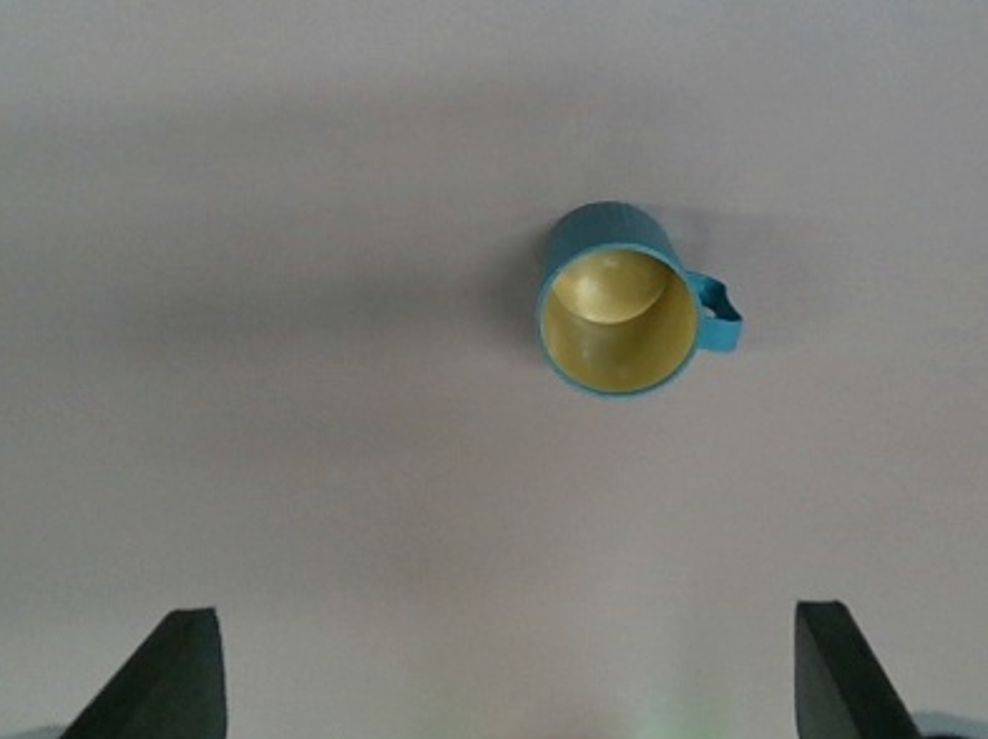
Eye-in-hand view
Query: In photo terms, if a rope tied to the handle is pulled leftwards, does the handle move away from the centre or toward the centre?
Result: Toward the centre.
Query: To put the handle at the image centre by sliding the object itself, should it move left or right?
Result: Left.
